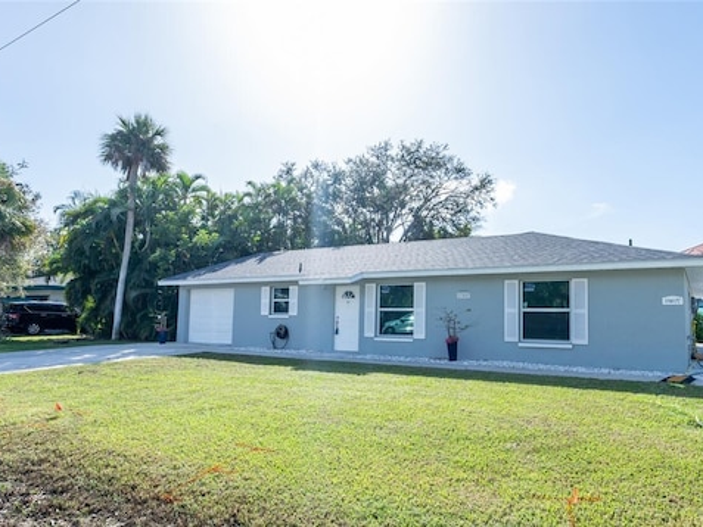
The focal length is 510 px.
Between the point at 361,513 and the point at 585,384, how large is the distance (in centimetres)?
640

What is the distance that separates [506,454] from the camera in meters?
4.58

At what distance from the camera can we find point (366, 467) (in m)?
4.30

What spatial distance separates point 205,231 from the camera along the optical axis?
2178 centimetres

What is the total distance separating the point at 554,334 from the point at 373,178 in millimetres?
22949

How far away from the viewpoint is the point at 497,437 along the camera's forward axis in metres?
5.08

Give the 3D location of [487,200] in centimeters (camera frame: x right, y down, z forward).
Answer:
(922, -425, 3379)

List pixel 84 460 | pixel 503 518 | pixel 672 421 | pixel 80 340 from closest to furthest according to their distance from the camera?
pixel 503 518 < pixel 84 460 < pixel 672 421 < pixel 80 340

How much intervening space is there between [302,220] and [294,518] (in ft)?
83.6

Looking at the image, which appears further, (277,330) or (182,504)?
(277,330)

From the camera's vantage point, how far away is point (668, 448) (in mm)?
4657

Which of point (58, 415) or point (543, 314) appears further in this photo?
point (543, 314)

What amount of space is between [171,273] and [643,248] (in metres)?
16.4

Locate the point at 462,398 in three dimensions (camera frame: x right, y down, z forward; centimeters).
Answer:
(160, 194, 721)

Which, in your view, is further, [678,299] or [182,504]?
[678,299]

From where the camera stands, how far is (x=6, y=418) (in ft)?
20.7

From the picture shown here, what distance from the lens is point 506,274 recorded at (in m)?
11.8

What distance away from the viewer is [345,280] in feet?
44.7

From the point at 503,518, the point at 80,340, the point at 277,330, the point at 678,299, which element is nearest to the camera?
the point at 503,518

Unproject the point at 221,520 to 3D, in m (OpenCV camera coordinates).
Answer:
(-0.88, 1.76, 3.51)

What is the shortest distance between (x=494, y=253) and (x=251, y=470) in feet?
32.6

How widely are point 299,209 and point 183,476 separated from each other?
2460 centimetres

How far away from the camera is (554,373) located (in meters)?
9.99
